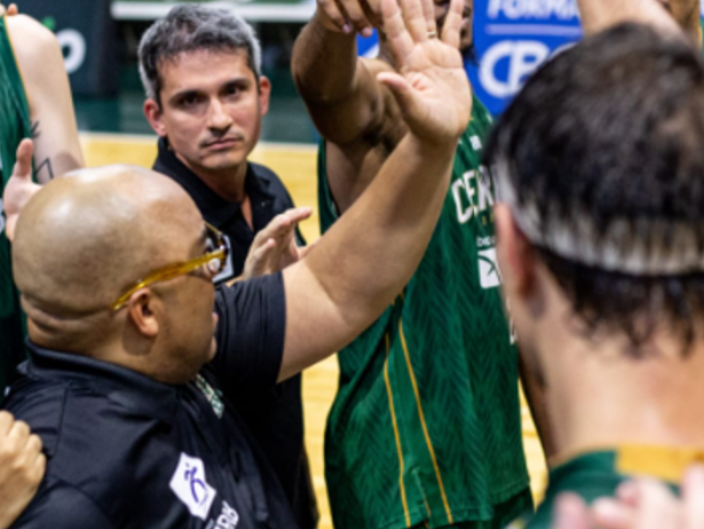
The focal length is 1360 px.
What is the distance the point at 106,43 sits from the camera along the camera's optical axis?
458 inches

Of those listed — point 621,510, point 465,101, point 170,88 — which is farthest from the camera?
point 170,88

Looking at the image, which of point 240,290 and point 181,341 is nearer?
point 181,341

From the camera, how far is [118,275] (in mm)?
2080

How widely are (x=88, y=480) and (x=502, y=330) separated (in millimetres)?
1346

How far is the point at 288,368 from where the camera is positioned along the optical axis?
2543mm

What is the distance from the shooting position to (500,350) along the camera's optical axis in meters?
3.08

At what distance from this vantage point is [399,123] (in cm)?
307

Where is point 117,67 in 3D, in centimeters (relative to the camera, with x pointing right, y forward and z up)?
(-209, 1204, 175)

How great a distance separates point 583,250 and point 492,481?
72.5 inches

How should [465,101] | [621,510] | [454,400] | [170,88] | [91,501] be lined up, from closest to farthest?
1. [621,510]
2. [91,501]
3. [465,101]
4. [454,400]
5. [170,88]

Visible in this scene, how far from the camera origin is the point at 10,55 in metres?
3.10

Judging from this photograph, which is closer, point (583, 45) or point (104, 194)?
point (583, 45)

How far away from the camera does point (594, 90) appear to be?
1.26m

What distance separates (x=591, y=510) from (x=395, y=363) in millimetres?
1845

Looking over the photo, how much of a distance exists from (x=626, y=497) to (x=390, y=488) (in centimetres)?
190

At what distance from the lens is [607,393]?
1.26 meters

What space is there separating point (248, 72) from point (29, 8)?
8191 millimetres

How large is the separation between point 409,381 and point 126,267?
3.48 feet

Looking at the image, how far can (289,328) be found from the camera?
98.5 inches

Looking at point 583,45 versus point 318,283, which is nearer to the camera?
point 583,45

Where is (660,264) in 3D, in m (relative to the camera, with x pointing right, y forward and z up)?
(0.28, 1.24, 0.00)

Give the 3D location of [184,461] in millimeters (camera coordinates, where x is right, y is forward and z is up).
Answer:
(-260, 2095, -304)
